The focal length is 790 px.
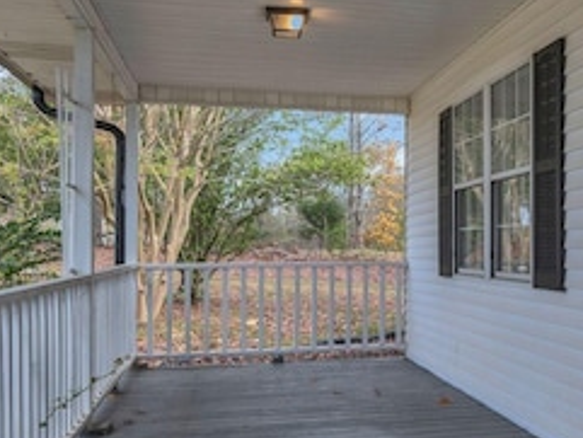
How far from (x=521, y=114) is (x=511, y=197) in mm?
525

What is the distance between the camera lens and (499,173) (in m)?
5.07

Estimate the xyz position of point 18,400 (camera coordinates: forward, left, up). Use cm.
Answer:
(327, 101, -70)

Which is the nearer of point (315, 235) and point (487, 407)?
point (487, 407)

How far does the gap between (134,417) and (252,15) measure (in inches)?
102

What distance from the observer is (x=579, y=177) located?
149 inches

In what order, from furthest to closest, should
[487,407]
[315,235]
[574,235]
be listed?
[315,235], [487,407], [574,235]

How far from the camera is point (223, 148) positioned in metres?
11.0

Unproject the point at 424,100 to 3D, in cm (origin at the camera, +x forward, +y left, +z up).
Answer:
(697, -119, 105)

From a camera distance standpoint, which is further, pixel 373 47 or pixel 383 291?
pixel 383 291

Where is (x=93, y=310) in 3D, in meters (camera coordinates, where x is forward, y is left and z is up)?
(5.00, 1.12, -0.55)

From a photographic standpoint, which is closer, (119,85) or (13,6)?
(13,6)

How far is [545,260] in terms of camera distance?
4150mm

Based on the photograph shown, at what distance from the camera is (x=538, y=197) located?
428 cm

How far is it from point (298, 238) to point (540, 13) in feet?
32.9

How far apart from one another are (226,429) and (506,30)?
2.97 m

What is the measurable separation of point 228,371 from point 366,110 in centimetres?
272

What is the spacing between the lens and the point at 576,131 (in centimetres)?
384

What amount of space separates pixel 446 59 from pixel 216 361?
355 centimetres

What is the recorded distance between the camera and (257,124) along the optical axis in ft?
37.2

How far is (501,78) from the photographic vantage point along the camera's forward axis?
5.00m

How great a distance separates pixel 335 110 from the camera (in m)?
7.67

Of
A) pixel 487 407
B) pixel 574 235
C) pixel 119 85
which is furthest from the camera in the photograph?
pixel 119 85
